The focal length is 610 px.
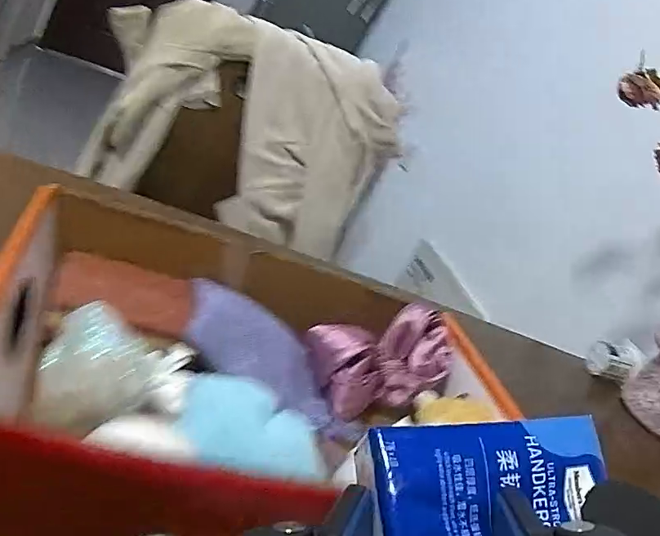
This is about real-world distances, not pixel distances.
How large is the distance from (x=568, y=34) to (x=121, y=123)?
3.497 ft

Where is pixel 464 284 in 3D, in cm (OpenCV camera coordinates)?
(31.6, 3.8, 141.6)

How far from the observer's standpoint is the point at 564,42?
137.8cm

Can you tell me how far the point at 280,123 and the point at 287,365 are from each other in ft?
2.576

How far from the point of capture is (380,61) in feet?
8.569

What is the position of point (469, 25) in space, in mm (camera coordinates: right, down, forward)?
(437, -830, 1914)

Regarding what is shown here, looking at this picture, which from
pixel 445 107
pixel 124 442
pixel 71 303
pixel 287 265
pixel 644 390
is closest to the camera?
pixel 124 442

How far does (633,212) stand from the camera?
39.25 inches

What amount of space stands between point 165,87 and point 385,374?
780 mm

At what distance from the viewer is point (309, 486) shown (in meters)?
0.241

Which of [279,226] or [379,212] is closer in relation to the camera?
[279,226]

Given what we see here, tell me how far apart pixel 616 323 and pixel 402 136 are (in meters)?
1.275

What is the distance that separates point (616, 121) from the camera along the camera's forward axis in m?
1.116

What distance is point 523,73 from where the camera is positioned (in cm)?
150.8

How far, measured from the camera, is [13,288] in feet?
0.935

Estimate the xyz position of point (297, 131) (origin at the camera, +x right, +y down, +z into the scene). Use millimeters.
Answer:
(-64, -254, 1118)

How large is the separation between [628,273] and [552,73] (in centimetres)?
64.7

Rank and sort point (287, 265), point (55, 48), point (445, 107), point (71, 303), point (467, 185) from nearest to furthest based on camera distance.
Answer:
point (71, 303)
point (287, 265)
point (467, 185)
point (445, 107)
point (55, 48)

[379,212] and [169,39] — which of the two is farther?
[379,212]

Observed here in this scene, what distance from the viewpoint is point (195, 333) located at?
35.3 centimetres

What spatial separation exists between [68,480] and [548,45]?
5.054ft

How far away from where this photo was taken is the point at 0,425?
19.1 centimetres

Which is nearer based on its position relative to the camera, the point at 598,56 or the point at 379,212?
the point at 598,56
